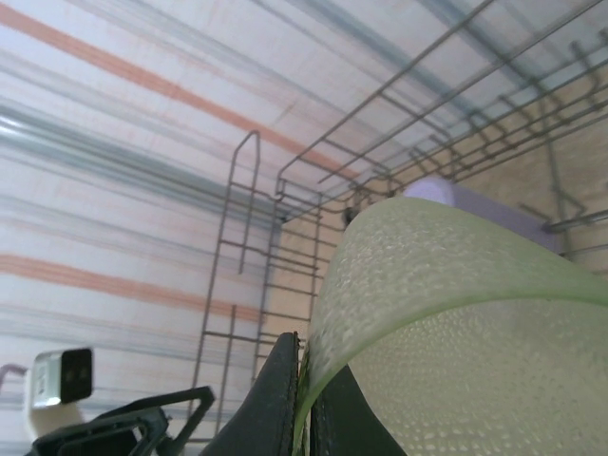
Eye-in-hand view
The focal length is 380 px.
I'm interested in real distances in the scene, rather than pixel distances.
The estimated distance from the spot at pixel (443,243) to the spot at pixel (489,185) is 41.3 cm.
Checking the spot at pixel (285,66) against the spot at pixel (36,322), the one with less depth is the spot at pixel (285,66).
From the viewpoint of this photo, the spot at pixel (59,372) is 28.9 cm away.
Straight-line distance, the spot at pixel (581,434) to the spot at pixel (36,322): 82.4 cm.
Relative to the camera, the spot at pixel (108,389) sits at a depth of 72.0 cm.
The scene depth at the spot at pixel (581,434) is 10.5 cm.
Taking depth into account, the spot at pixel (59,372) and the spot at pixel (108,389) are 51.1 cm apart.
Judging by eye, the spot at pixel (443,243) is 8.8 cm from the camera.
